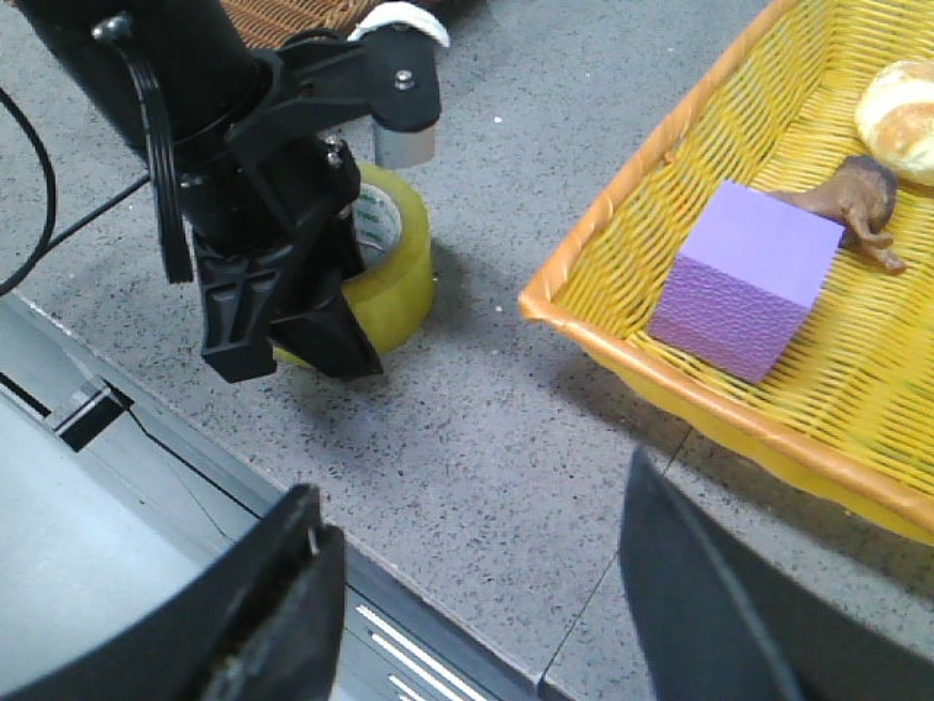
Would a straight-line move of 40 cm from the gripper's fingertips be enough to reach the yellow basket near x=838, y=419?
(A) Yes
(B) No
(A)
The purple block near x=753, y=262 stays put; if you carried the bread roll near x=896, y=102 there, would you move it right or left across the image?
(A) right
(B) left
(B)
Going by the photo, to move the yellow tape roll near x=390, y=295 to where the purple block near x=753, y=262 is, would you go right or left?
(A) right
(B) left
(A)
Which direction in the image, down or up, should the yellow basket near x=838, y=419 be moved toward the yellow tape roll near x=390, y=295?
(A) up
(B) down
(A)
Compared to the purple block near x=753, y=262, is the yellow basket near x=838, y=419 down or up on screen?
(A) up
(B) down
(B)
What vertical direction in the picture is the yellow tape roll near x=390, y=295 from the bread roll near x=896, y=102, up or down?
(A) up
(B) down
(B)
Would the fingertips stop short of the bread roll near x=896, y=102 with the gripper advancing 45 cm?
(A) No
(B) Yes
(A)
